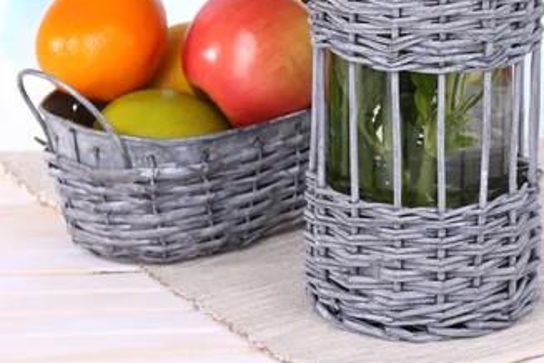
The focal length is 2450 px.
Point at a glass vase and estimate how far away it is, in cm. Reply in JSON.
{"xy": [418, 84], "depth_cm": 135.2}
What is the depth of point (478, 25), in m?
1.347
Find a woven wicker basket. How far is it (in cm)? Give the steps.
Position in the image: (168, 180)
Endpoints: (49, 167), (301, 197)
Span in the image = sqrt((301 - 49)^2 + (197 - 167)^2) = 254 px
Real span ≈ 15.2 cm
Depth = focal length * real span / span in the image = 2450 * 15.2 / 254 = 146.6 cm
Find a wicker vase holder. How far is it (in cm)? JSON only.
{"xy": [435, 240], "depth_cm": 136.0}
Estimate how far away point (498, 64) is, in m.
1.359
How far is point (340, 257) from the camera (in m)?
1.382
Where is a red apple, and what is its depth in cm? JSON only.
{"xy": [252, 52], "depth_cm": 147.1}
